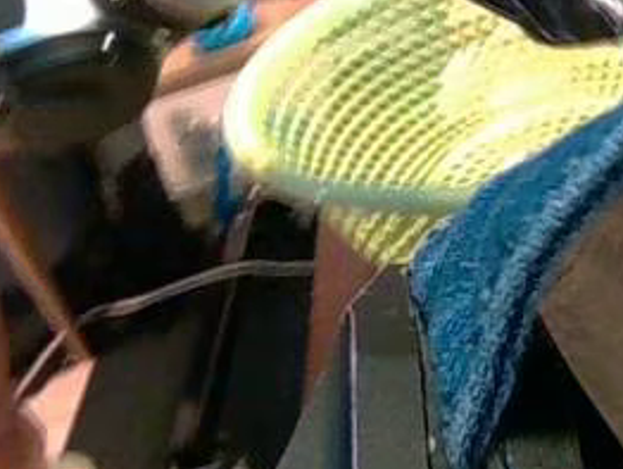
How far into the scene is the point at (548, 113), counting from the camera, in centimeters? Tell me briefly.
The camera is separated from the point at (548, 113) by 60.2 cm.
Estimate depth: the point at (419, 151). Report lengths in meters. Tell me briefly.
The depth of the point at (419, 151) is 0.621 m.
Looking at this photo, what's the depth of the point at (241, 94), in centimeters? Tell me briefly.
From where the picture was taken, the point at (241, 94) is about 51.4 cm away.
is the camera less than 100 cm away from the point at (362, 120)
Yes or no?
yes
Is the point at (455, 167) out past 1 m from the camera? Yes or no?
no
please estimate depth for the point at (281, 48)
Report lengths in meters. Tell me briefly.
The z-distance from the camera to the point at (281, 48) is 0.581 m.
